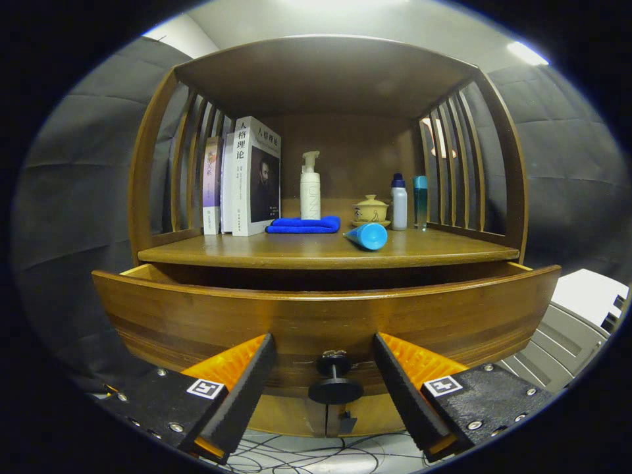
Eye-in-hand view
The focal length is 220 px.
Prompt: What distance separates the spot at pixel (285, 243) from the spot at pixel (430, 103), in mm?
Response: My estimate is 515mm.

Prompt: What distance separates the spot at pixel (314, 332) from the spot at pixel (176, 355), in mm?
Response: My estimate is 148mm.

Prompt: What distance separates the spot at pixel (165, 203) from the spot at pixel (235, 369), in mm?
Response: My estimate is 937mm.

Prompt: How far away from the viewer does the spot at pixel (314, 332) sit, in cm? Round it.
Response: 13cm.

